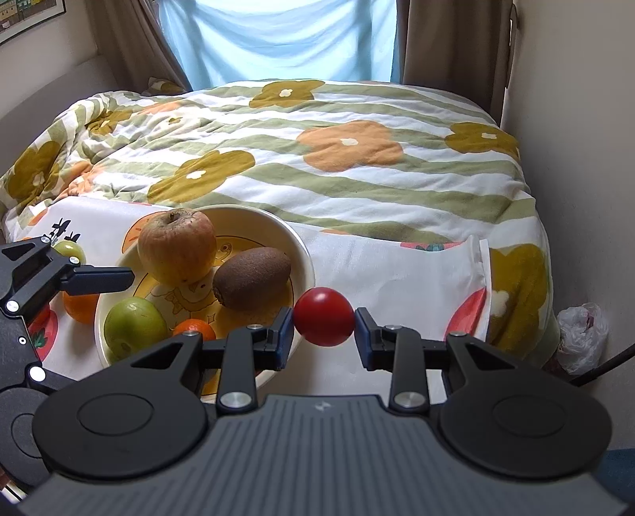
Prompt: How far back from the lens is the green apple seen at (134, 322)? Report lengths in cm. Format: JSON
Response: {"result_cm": 17.6}

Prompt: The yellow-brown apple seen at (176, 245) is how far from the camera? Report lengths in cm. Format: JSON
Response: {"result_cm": 21.1}

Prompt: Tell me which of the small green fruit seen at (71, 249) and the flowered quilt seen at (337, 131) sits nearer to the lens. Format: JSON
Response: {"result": "small green fruit"}

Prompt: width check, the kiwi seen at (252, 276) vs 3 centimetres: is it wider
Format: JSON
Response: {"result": true}

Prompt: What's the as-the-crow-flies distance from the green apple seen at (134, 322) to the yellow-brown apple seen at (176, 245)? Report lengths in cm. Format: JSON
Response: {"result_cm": 6.8}

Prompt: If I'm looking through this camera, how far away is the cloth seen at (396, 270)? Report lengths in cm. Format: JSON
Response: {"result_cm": 25.6}

